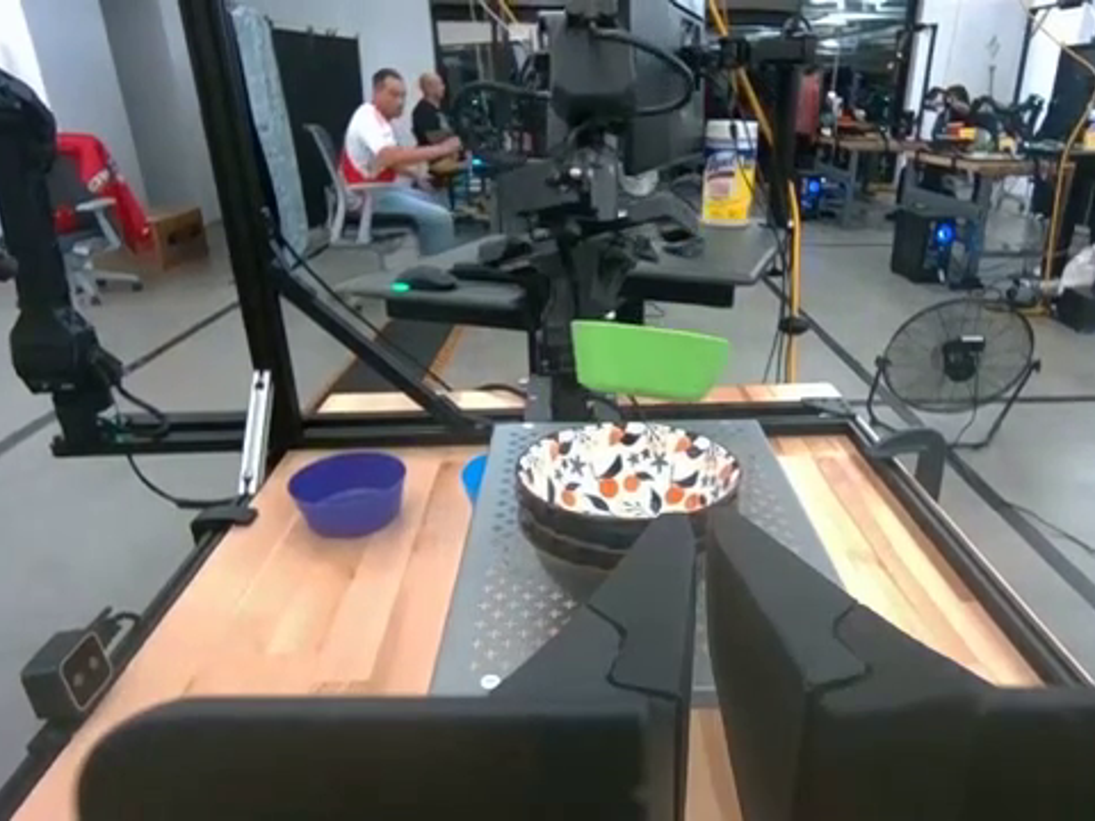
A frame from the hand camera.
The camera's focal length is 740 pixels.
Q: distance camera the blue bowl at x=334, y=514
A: 73.2 centimetres
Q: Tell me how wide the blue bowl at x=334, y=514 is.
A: 11.7 centimetres
